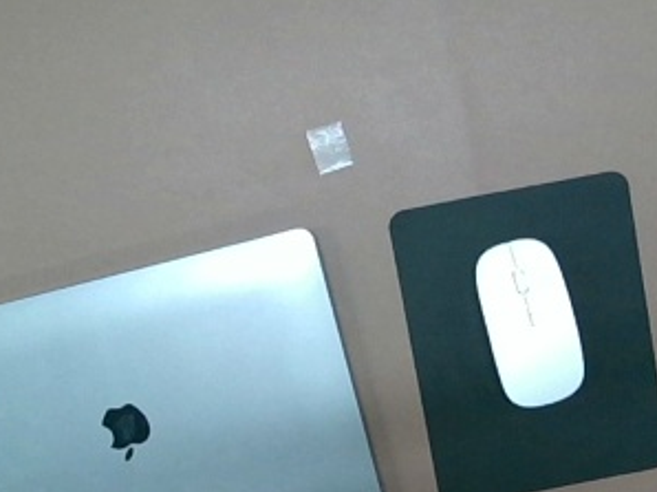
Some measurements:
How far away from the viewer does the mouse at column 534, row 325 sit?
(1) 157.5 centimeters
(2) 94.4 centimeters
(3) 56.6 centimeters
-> (3) 56.6 centimeters
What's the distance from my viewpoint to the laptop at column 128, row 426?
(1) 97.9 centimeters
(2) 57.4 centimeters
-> (2) 57.4 centimeters
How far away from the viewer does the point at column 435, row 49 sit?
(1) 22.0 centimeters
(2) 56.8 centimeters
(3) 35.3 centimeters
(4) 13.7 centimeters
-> (2) 56.8 centimeters
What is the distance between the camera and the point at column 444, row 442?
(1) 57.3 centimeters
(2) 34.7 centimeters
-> (1) 57.3 centimeters
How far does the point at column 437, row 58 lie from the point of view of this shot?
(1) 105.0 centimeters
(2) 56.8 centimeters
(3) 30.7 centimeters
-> (2) 56.8 centimeters
